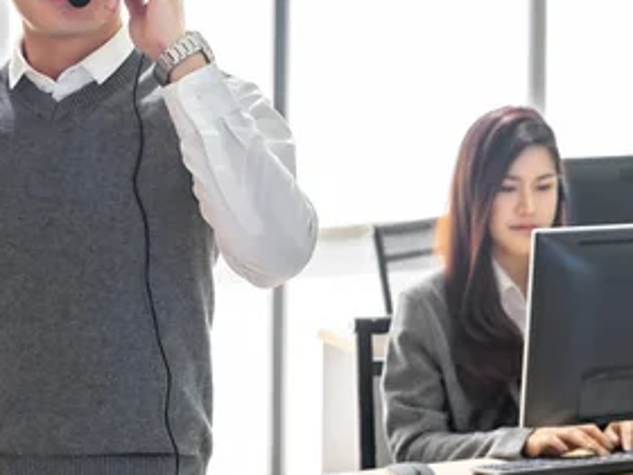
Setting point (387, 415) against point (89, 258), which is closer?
point (89, 258)

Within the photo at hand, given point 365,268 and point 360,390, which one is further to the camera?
point 365,268

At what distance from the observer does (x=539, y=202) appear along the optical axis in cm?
317

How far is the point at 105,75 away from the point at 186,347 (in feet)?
1.12

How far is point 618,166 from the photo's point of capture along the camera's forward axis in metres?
3.55

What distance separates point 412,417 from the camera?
10.1 ft

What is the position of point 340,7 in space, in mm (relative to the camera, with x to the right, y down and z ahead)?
(68, -661, 4873)

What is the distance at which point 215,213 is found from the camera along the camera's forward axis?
1922 millimetres

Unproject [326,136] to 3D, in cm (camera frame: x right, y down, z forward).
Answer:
(3, -29, 488)

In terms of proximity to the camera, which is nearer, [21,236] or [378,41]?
[21,236]

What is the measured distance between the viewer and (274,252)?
195 centimetres

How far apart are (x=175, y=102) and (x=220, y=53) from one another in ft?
9.45

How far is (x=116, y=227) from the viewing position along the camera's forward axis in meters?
1.96

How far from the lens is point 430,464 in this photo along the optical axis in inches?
117

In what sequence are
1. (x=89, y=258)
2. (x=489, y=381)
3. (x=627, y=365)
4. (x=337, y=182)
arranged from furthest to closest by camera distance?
1. (x=337, y=182)
2. (x=489, y=381)
3. (x=627, y=365)
4. (x=89, y=258)

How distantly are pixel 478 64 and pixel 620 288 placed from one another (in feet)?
8.39

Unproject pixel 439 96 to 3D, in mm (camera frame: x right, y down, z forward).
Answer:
(367, -421, 5032)

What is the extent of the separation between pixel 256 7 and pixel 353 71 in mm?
344

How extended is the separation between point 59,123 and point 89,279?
0.19 metres

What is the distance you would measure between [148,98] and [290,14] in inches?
112

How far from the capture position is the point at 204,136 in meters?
1.89

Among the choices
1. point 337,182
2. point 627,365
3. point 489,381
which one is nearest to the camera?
point 627,365

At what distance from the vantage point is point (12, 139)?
2.01m
